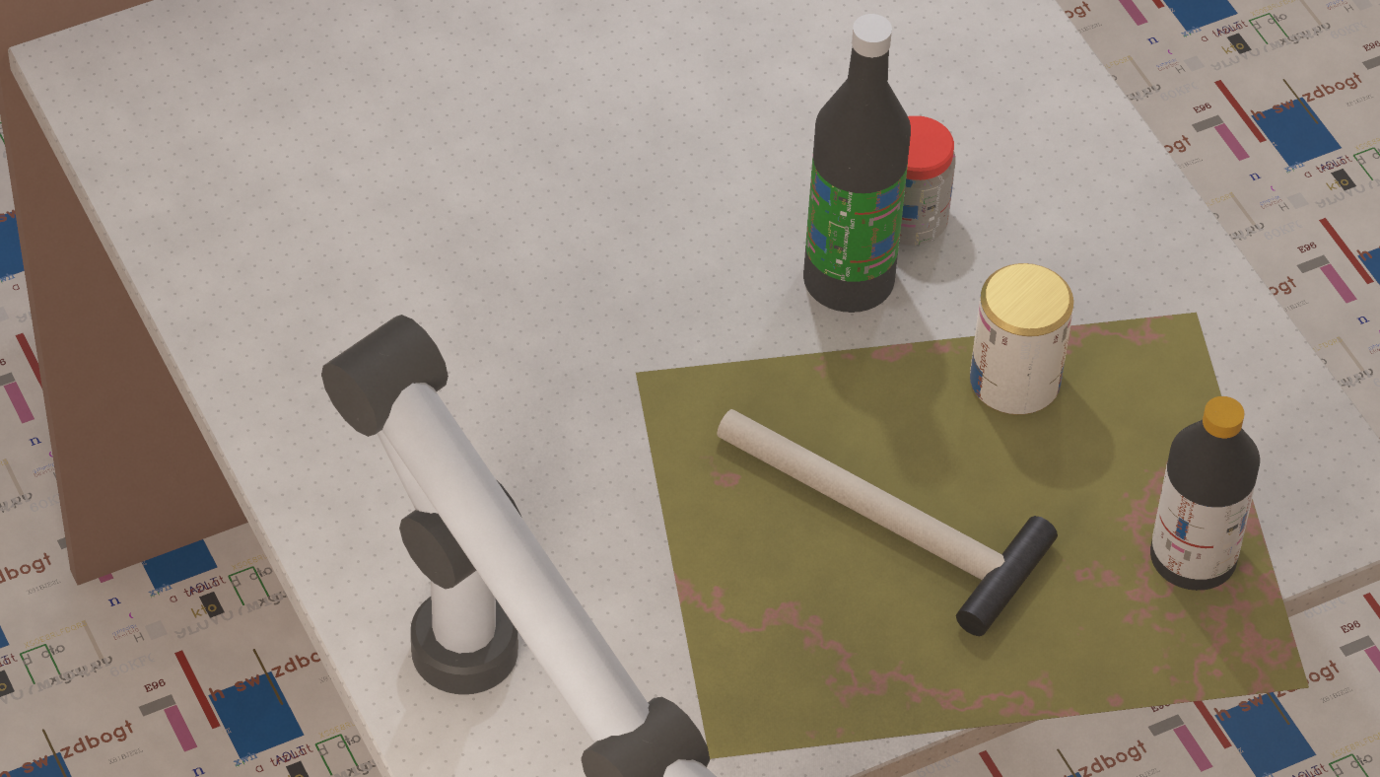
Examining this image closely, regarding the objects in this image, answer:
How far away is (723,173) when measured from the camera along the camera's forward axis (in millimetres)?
3476

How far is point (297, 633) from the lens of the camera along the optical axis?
4.13m

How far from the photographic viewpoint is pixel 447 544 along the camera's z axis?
9.844 feet

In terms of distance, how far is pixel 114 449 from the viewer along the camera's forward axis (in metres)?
4.02

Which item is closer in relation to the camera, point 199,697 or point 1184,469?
point 1184,469

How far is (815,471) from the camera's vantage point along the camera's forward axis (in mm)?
3256

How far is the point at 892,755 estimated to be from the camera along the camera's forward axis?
3.12m

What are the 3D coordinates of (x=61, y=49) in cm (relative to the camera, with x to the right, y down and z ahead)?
(-53.9, -29.1, 354.0)

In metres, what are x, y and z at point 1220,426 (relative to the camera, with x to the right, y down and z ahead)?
(0.398, 0.028, 3.093)

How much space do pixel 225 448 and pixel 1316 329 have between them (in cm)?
154.0

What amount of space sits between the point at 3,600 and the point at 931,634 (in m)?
1.30

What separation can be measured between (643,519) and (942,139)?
1.347 ft

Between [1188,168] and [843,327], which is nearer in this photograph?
[843,327]

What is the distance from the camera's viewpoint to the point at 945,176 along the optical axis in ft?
11.08

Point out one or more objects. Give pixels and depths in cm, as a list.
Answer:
- can [1021, 338]: 324.5 cm
- bottle [1206, 499]: 313.2 cm

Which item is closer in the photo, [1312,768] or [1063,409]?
[1063,409]

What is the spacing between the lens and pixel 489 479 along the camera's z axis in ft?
9.73

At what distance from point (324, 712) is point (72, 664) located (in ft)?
0.85
